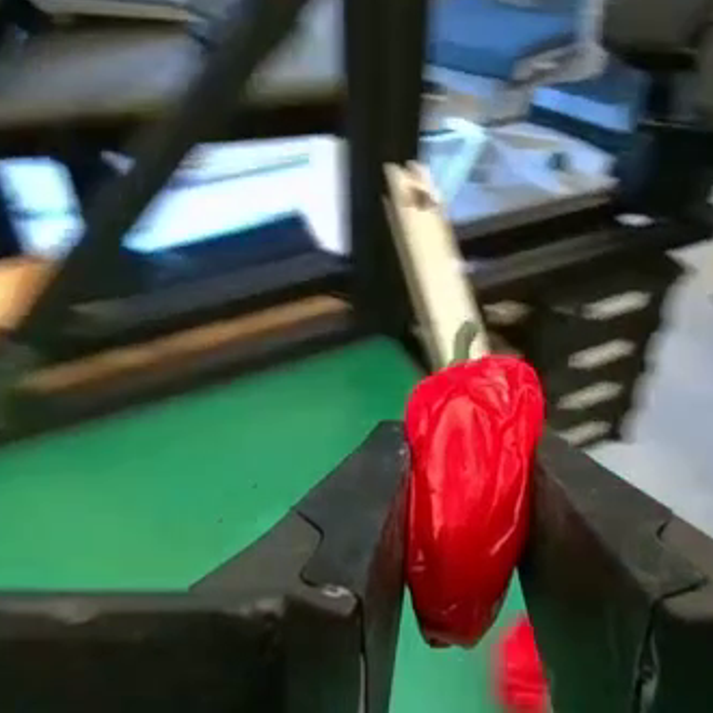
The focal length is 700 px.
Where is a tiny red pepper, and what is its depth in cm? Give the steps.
Pixel: (474, 411)
Edges: (474, 359), (474, 644)
Apparent span = 644 - 359 = 285 px
True span: about 3.9 cm
Depth = focal length * true span / apparent span = 700 * 3.9 / 285 = 9.6 cm
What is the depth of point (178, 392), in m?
0.375
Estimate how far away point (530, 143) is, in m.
2.206
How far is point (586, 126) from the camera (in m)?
2.078
